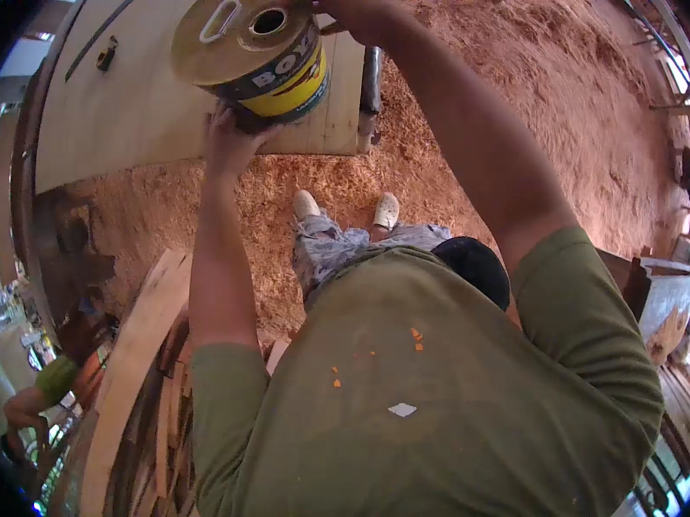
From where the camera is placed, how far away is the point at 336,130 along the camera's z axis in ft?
1.270

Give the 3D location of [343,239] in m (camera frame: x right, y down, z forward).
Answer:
(-0.005, -0.050, 0.693)

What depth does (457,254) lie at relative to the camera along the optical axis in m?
0.479

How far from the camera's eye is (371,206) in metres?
1.269

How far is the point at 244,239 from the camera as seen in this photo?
1341mm

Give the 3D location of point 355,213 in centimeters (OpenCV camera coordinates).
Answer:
(4.9, -21.9, 128.9)

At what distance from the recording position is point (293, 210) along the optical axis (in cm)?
129.1

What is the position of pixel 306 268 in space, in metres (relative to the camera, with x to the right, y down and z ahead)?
(-0.087, 0.022, 0.598)

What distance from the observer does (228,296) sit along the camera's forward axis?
300mm

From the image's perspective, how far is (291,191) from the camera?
1.269 m

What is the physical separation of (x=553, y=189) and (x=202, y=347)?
390mm

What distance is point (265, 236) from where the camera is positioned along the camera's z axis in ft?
4.401

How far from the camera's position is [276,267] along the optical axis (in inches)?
54.40
